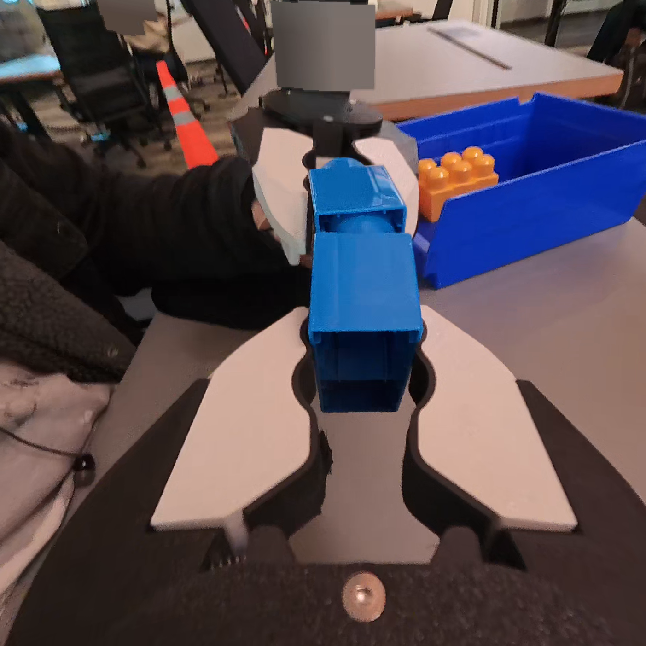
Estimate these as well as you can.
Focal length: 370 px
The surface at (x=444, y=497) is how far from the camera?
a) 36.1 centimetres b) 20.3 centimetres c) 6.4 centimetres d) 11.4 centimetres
c) 6.4 centimetres
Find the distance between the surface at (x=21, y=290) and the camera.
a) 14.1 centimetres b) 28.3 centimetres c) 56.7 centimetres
b) 28.3 centimetres
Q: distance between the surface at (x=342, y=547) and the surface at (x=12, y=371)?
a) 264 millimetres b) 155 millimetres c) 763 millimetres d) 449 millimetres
a) 264 millimetres
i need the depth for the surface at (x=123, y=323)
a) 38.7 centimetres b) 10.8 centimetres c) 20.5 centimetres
a) 38.7 centimetres
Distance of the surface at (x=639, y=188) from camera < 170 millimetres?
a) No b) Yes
a) No
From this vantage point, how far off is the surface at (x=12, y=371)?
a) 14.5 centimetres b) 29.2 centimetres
b) 29.2 centimetres
